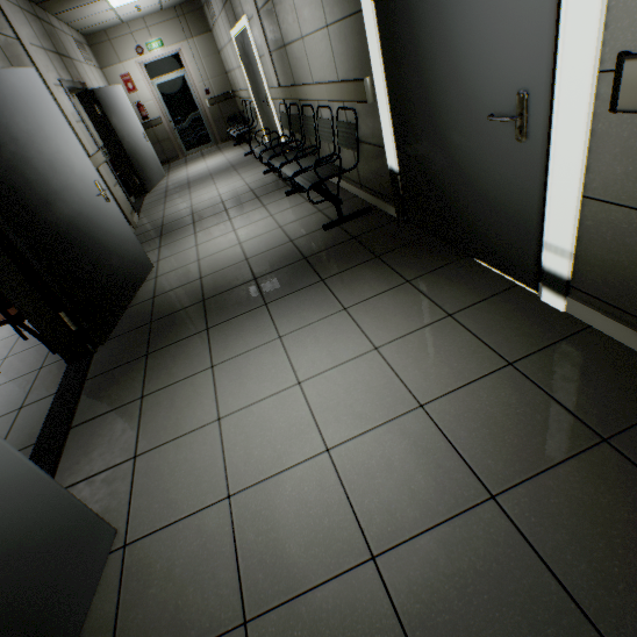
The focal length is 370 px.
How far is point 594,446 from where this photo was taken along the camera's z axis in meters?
1.47

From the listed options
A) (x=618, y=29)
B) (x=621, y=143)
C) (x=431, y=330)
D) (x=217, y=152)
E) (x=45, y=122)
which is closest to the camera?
(x=618, y=29)

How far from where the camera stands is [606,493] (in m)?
1.33

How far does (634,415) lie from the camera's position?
4.99 ft

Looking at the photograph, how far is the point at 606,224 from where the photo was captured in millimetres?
1647

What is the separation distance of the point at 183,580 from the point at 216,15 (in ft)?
33.8

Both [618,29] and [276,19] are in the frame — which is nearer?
[618,29]

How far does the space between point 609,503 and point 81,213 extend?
401 cm

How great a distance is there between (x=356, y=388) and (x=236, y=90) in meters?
10.3

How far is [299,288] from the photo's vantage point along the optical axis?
9.95ft

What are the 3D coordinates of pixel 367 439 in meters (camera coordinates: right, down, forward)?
(0.23, 0.57, 1.76)

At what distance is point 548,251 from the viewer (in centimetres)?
198

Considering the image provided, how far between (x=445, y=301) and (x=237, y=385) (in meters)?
1.42

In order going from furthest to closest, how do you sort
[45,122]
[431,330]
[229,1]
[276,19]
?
[229,1], [276,19], [45,122], [431,330]

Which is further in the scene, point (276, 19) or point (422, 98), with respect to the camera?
point (276, 19)

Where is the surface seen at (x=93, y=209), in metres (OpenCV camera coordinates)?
(-2.13, -1.03, 3.45)

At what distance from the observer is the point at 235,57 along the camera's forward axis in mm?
8043

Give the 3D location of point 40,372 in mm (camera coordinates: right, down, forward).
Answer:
(-2376, 458, 3120)

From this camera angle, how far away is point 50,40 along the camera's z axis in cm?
586

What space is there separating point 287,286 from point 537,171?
1903 millimetres

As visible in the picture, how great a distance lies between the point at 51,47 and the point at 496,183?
7298mm

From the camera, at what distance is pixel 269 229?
430cm

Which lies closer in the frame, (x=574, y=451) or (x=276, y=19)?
(x=574, y=451)
